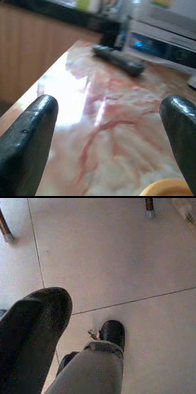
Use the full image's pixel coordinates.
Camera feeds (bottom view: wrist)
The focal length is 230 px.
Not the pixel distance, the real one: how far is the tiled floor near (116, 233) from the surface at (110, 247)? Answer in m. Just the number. 0.046
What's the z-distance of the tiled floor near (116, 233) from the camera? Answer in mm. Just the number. 635
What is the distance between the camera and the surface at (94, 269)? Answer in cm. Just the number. 64.3
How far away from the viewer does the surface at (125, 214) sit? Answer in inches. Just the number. 24.8
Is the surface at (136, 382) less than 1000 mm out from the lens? Yes.
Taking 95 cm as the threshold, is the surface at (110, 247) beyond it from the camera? No.
